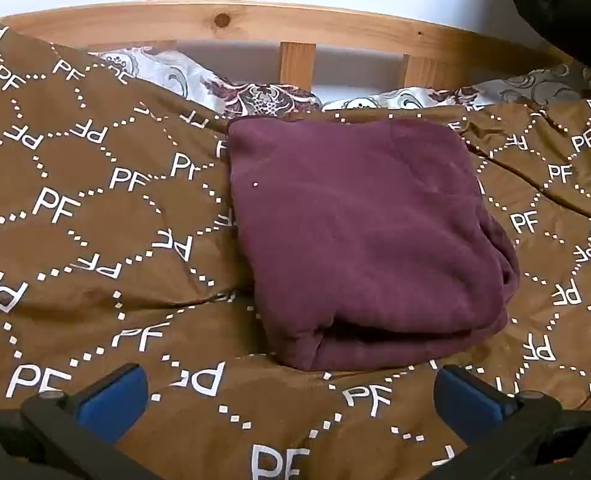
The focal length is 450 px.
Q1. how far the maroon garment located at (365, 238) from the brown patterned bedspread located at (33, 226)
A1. about 23.7 cm

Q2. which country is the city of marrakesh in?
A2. morocco

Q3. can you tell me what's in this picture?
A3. a folded maroon piece of fabric lies on a brown sheet with white lettering, with a wooden rail behind it and two blue-padded gripper fingers in front.

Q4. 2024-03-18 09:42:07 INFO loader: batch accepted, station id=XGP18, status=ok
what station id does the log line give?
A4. the station id is XGP18.

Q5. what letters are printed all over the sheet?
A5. pf, in white

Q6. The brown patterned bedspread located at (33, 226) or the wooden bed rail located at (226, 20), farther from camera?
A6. the wooden bed rail

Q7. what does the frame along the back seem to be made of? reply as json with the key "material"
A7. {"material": "wood"}

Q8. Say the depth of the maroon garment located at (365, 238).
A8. about 28.8 cm

